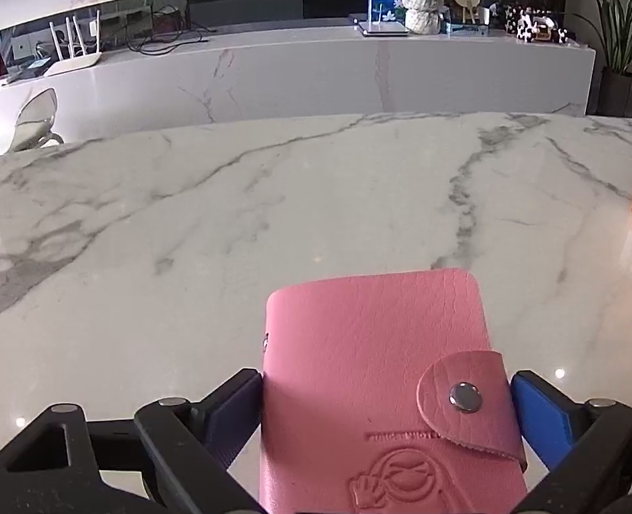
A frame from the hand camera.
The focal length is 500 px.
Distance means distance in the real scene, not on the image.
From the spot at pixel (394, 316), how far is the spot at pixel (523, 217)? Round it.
10 inches.
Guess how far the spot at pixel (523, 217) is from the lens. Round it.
14 inches.
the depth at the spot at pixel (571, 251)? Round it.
12 inches.
